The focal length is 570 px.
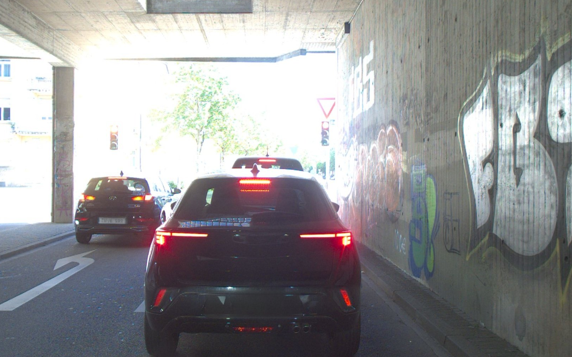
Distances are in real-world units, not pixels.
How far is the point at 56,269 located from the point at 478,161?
252 inches

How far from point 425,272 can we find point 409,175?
1502mm

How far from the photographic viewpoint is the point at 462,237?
6.27m

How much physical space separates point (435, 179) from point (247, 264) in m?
3.71

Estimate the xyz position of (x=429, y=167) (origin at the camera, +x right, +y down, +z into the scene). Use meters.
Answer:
(1.86, -0.14, 7.42)

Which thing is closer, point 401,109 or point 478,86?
point 478,86

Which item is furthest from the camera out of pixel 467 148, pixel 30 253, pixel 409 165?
pixel 30 253

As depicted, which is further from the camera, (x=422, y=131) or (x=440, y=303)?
(x=422, y=131)

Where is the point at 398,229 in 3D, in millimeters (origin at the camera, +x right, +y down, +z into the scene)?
(1776, 774, 9068)

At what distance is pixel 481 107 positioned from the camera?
18.8ft

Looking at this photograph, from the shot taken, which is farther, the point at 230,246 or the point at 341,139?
the point at 341,139

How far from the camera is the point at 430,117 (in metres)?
7.36

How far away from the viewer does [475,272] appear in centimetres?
586

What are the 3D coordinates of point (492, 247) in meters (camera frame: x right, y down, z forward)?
(1.96, 0.63, 5.46)

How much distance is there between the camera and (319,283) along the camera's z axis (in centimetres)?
433

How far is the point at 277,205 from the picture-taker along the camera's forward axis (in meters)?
4.44

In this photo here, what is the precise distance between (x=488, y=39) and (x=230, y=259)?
10.8ft

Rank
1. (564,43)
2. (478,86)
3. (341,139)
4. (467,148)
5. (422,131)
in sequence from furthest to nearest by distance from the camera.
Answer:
(341,139)
(422,131)
(467,148)
(478,86)
(564,43)

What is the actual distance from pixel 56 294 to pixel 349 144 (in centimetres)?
830

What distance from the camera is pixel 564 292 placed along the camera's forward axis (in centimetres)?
419

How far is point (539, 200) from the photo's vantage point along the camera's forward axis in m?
4.55

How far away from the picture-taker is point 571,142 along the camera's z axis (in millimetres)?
4074

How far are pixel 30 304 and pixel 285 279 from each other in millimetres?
3817
